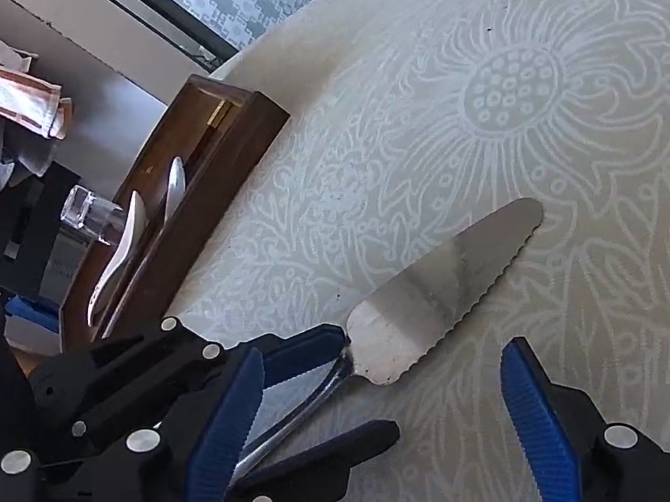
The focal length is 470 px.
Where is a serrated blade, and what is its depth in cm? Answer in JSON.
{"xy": [426, 300], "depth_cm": 15.6}
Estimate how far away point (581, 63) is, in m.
0.163
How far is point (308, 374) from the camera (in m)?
0.181
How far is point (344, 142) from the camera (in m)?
0.236
